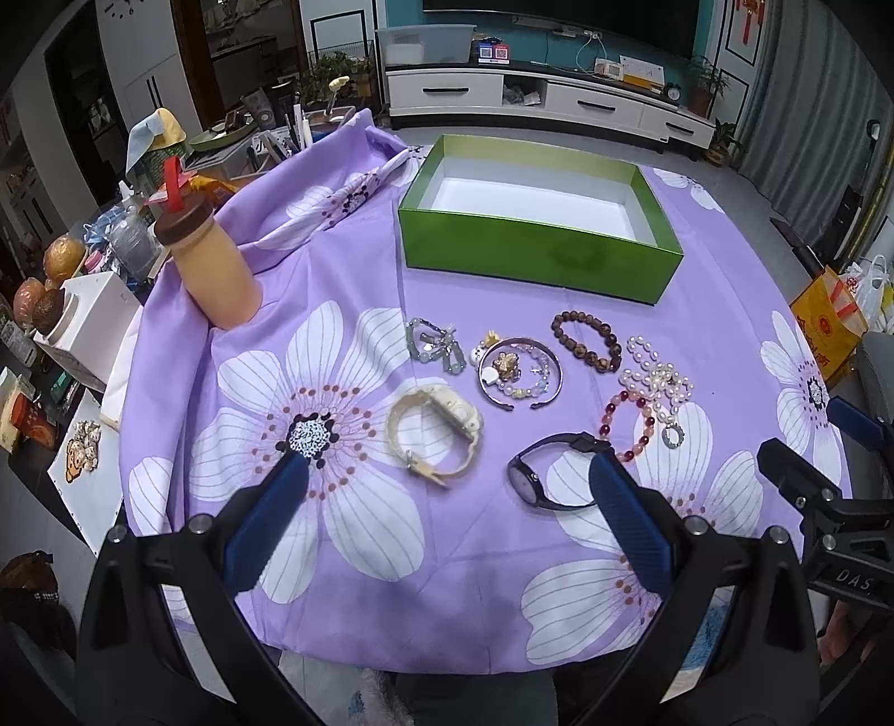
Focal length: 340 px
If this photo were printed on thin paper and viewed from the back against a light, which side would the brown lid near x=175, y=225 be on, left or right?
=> right
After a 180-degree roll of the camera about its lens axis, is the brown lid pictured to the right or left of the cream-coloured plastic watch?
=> right
